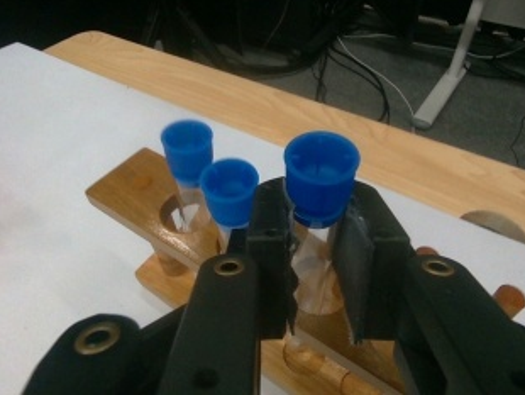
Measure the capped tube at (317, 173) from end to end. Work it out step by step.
Real size: about 1.9 cm
Edges: (304, 225), (328, 133)
Size in pixels = sqrt((328 - 304)^2 + (225 - 133)^2) = 95 px
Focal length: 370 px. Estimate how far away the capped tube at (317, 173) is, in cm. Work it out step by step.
Distance from the camera = focal length * real size / size in pixels = 370 * 1.9 / 95 = 7.4 cm
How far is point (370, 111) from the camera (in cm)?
140.0
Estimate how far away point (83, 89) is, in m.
0.373
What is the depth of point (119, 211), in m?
0.149
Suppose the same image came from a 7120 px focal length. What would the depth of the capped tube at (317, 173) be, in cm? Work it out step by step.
Distance from the camera = focal length * real size / size in pixels = 7120 * 1.9 / 95 = 142.4 cm
